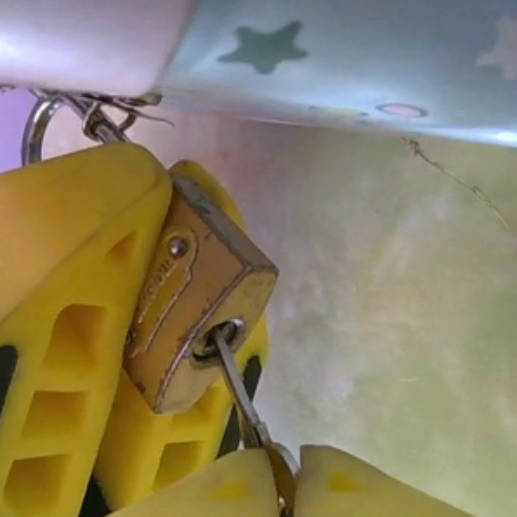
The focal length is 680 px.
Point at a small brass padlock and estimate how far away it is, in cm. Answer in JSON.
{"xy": [198, 306], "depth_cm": 10.2}
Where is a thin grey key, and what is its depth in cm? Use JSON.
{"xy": [238, 394], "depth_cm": 10.9}
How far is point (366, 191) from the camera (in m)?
0.149
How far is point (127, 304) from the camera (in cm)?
10.5
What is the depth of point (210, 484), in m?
0.080
